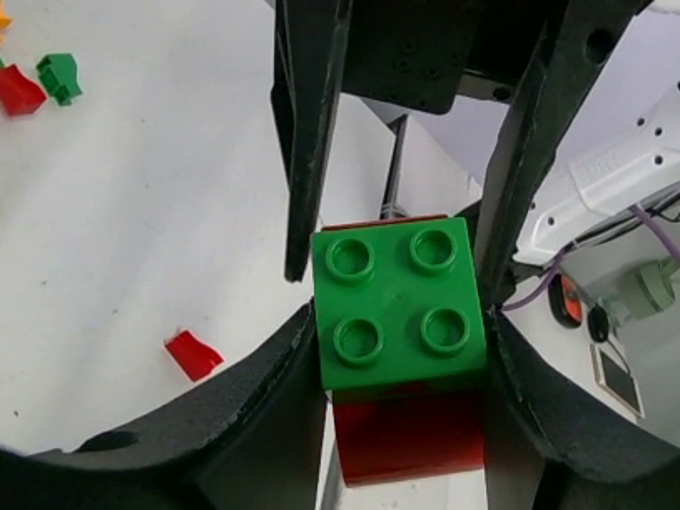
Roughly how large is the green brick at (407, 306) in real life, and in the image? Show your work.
Physical size: about 3.0 cm
Endpoints: (316, 316), (479, 299)
Size in the image = sqrt((479 - 316)^2 + (316 - 299)^2) = 164 px
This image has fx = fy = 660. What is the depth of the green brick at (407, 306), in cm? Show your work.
Depth = focal length * physical size / size in the image = 660 * 3.0 / 164 = 12.1 cm
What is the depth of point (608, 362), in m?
1.061
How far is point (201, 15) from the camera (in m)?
0.611
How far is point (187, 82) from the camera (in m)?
0.556
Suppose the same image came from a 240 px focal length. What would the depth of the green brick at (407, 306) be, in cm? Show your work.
Depth = focal length * physical size / size in the image = 240 * 3.0 / 164 = 4.4 cm
